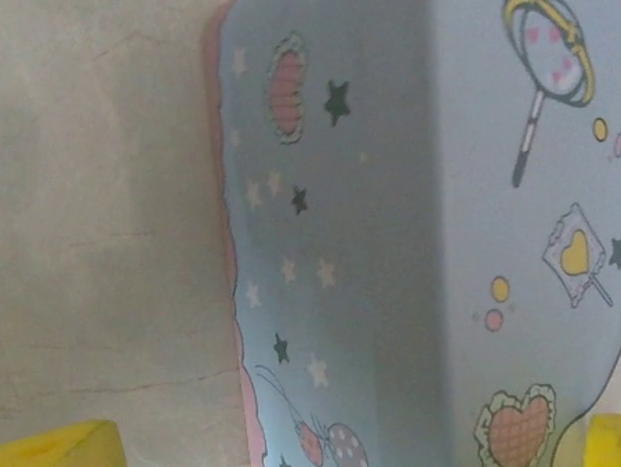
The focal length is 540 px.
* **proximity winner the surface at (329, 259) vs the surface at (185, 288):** surface at (329, 259)
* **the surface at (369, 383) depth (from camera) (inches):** 3.2
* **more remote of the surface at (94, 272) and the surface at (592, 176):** surface at (94, 272)
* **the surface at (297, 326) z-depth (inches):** 3.9
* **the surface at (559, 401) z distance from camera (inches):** 3.2
